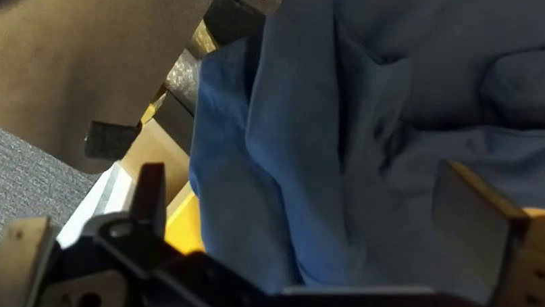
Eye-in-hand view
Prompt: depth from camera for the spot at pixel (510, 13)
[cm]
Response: 31 cm

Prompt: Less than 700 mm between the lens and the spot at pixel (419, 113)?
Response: yes

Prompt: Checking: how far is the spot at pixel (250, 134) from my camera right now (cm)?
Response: 30 cm

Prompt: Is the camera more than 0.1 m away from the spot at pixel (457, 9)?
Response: yes

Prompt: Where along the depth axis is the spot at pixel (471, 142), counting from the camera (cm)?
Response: 33 cm

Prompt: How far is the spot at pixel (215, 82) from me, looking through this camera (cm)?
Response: 36 cm

